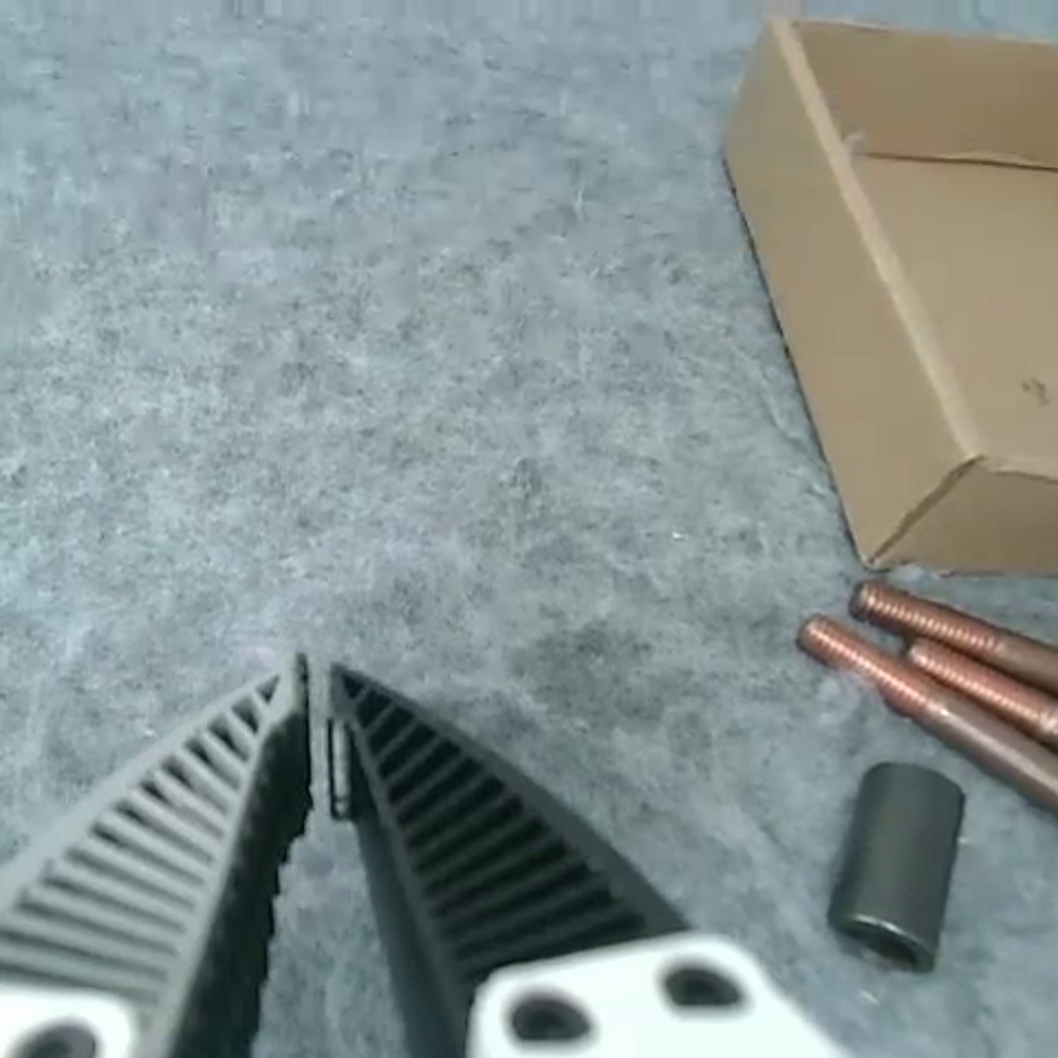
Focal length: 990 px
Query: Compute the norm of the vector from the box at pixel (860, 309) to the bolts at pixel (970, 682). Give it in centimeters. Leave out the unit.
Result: 8
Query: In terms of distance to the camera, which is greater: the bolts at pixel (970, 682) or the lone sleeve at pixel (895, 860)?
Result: bolts
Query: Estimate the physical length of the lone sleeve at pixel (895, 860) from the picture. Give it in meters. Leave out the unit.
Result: 0.03
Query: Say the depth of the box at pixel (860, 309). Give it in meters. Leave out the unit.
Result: 0.23
